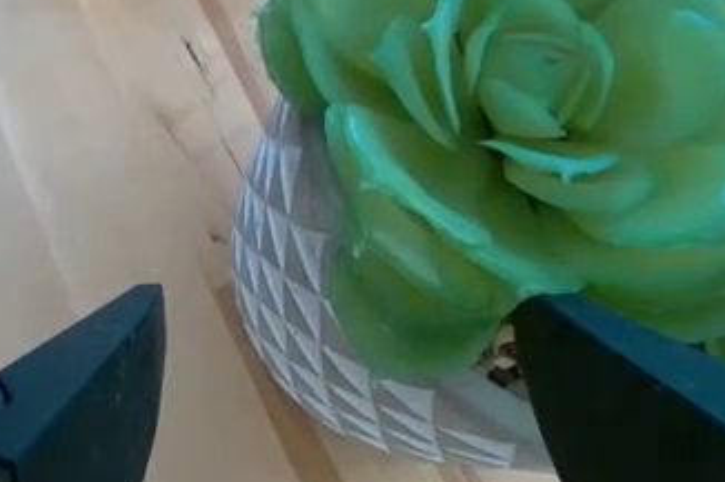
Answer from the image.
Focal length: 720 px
How long is a straight line from the fingertips to the potted plant at (532, 76) (cm)? Tell me briefly.
4.7 cm, roughly.
